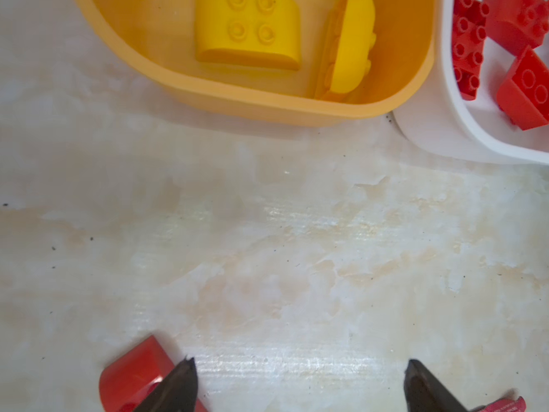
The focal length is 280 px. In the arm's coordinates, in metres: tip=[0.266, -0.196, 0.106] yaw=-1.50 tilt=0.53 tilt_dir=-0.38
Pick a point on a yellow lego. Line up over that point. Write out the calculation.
Yellow lego: pixel (246, 21)
Where the gripper would land: (262, 295)
Offset right in the image ≈ -0.012 m
Offset up in the image ≈ 0.152 m
Image right, in the arm's axes = (cos(yaw), sin(yaw)) = (cos(-1.50), sin(-1.50)) = (0.071, -0.997)
Image up, in the arm's axes = (-sin(yaw), cos(yaw)) = (0.997, 0.071)
Move = offset right × image right + offset up × image up = -0.012 × (0.071, -0.997) + 0.152 × (0.997, 0.071) = (0.151, 0.023) m
Goal = tip + move = (0.266, -0.196) + (0.151, 0.023) = (0.417, -0.173) m
Length of the move = √(0.151² + 0.023²) = 0.153 m
Lined up to begin with (within 0.02 m)? 0.153 ≥ 0.02, so no
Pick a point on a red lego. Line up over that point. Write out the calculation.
Red lego: pixel (530, 94)
Where the gripper would land: (262, 295)
Offset right in the image ≈ 0.198 m
Offset up in the image ≈ 0.134 m
Image right, in the arm's axes = (cos(yaw), sin(yaw)) = (cos(-1.50), sin(-1.50)) = (0.071, -0.997)
Image up, in the arm's axes = (-sin(yaw), cos(yaw)) = (0.997, 0.071)
Move = offset right × image right + offset up × image up = 0.198 × (0.071, -0.997) + 0.134 × (0.997, 0.071) = (0.148, -0.188) m
Goal = tip + move = (0.266, -0.196) + (0.148, -0.188) = (0.414, -0.384) m
Length of the move = √(0.148² + (-0.188)²) = 0.239 m
Lined up to begin with (within 0.02 m)? 0.239 ≥ 0.02, so no
